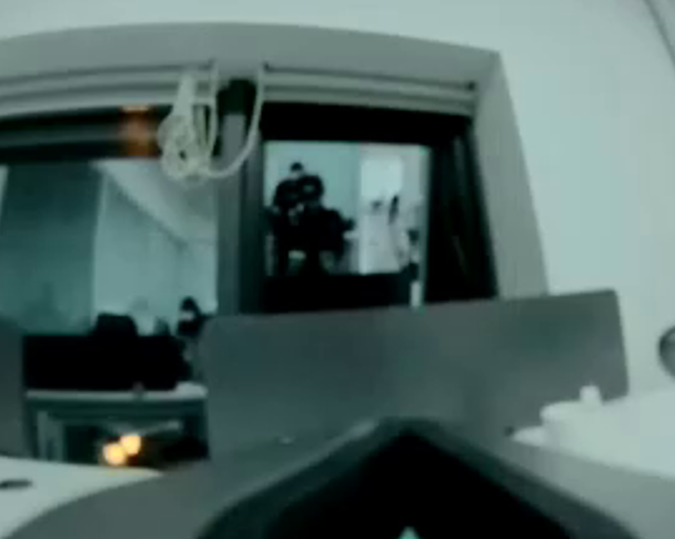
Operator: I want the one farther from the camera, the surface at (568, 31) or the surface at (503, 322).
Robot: The surface at (568, 31).
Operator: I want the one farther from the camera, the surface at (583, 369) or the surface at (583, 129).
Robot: The surface at (583, 129).
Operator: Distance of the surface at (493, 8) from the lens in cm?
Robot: It's 102.1 cm away.
